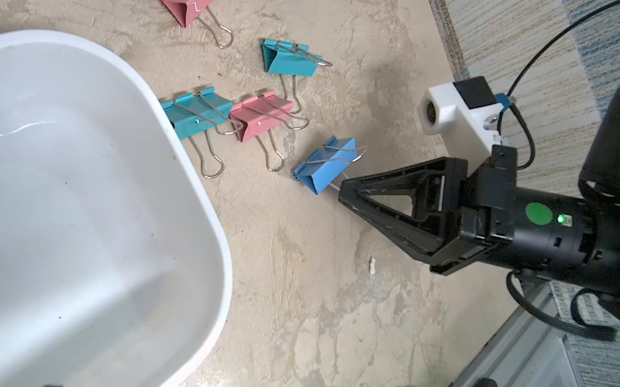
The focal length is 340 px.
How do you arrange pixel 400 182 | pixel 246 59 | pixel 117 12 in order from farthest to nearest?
pixel 400 182, pixel 246 59, pixel 117 12

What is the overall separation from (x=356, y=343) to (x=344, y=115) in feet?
0.653

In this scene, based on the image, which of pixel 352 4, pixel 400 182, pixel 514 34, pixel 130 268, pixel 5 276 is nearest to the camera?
pixel 5 276

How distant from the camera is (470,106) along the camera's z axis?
0.324 metres

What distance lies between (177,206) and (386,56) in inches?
12.66

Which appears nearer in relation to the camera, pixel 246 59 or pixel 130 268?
pixel 130 268

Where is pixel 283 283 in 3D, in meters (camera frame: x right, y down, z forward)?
(-0.023, 0.067, 0.269)

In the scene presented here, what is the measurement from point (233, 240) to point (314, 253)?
7.9 centimetres

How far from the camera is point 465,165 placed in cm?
29.6

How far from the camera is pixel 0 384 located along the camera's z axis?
138 millimetres

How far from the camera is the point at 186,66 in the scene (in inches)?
9.69

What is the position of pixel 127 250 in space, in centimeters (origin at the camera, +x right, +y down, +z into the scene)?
(-11.2, 3.3, 19.1)

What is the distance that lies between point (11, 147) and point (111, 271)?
8.5 cm

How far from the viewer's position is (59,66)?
145mm

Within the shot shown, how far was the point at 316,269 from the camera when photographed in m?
0.295

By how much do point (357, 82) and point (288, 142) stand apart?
12.0cm

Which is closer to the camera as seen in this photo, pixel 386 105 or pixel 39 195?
pixel 39 195

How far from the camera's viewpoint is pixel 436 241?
10.86 inches

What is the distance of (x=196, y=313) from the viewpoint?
17.2cm

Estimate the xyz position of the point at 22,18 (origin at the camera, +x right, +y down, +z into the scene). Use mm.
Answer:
(-171, -100, 176)

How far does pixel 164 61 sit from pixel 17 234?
0.479 feet

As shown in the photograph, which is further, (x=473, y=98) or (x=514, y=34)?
(x=514, y=34)

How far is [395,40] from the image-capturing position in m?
0.437
